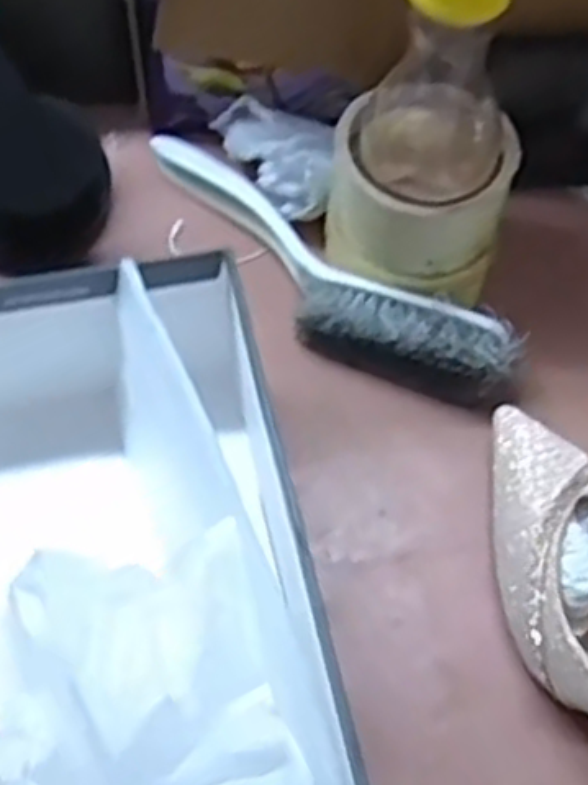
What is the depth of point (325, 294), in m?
0.540
